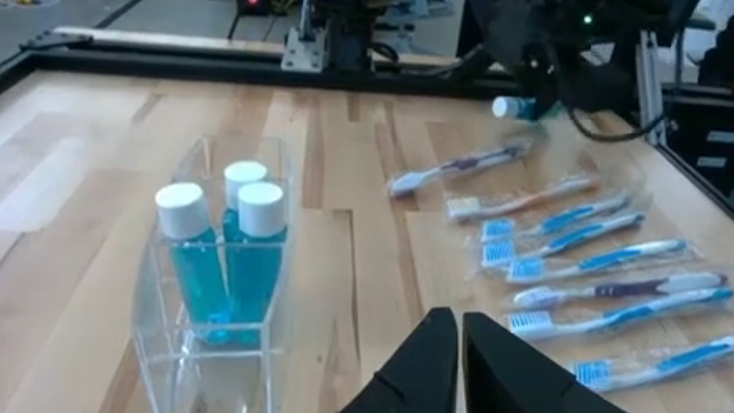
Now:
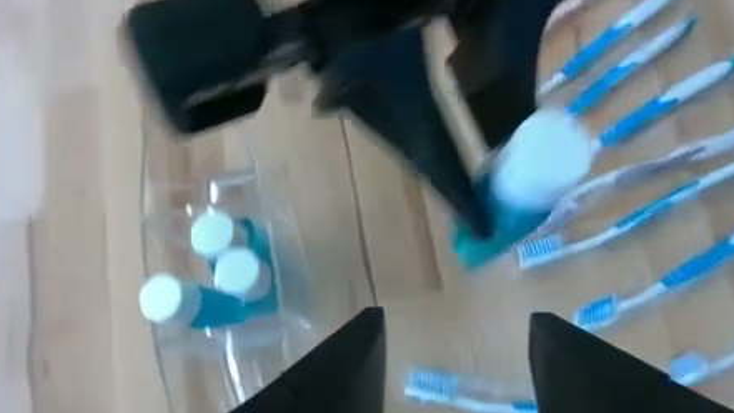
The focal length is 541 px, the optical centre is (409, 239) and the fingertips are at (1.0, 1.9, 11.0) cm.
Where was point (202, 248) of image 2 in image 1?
[232, 177]
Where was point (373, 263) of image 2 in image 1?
[360, 313]
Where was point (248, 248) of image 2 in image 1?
[276, 184]
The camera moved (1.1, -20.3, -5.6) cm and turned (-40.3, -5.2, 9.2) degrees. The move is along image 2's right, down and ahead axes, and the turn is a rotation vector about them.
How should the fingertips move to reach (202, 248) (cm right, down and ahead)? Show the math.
Match in image 1: (232, 177)
Lens distortion: small
Without the rotation = (232, 177) rotated by (40.3, 5.2, -9.2) degrees = (177, -277)
Shift in y = -277 − 248 = -525 px
Pixels from centre = -277 − 239 = -516 px
Depth = (focal length × move down − pixels from centre × move ahead) ÷ shift = (541 × (-20.3) − (-516) × (-5.6)) ÷ (-525) = (-10982.3 − 2889.6) ÷ (-525) = -13871.9 ÷ (-525) = 26.4 cm
Right of the camera = (x − centre x) × depth ÷ focal length = (202 − 409) × 26.4 ÷ 541 = -10.1 cm
Down from the camera = (y − centre y) × depth ÷ focal length = (248 − 239) × 26.4 ÷ 541 = 0.4 cm
Offset = (right, down, depth) − fingertips = (-10.1, 0.4, 26.4) − (1.0, 1.9, 11.0) = (-11.1, -1.5, 15.4) cm
Between the fingers? no
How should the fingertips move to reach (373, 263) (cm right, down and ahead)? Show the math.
Match in image 1: (360, 313)
Lens distortion: small
Without the rotation = (360, 313) rotated by (40.3, 5.2, -9.2) degrees = (386, -99)
Shift in y = -99 − 263 = -362 px
Pixels from centre = -99 − 239 = -338 px
Depth = (focal length × move down − pixels from centre × move ahead) ÷ shift = (541 × (-20.3) − (-338) × (-5.6)) ÷ (-362) = (-10982.3 − 1892.8) ÷ (-362) = -12875.1 ÷ (-362) = 35.6 cm
Right of the camera = (x − centre x) × depth ÷ focal length = (373 − 409) × 35.6 ÷ 541 = -2.4 cm
Down from the camera = (y − centre y) × depth ÷ focal length = (263 − 239) × 35.6 ÷ 541 = 1.6 cm
Offset = (right, down, depth) − fingertips = (-2.4, 1.6, 35.6) − (1.0, 1.9, 11.0) = (-3.4, -0.3, 24.6) cm
Between the fingers? no
